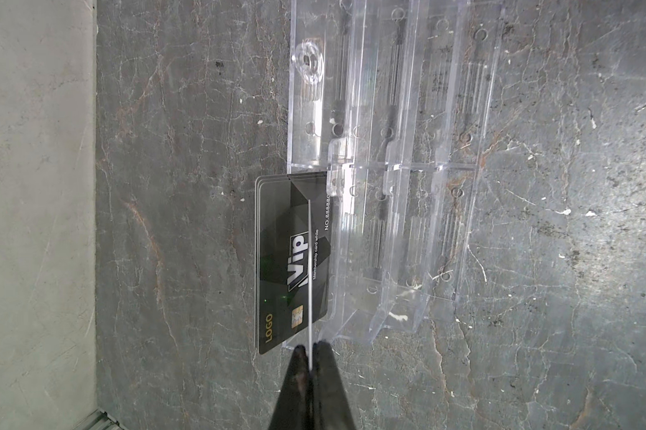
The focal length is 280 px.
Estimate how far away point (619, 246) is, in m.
0.177
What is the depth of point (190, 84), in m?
0.278
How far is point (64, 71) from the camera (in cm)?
32.3
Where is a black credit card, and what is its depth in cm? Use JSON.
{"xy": [284, 240], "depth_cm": 14.6}
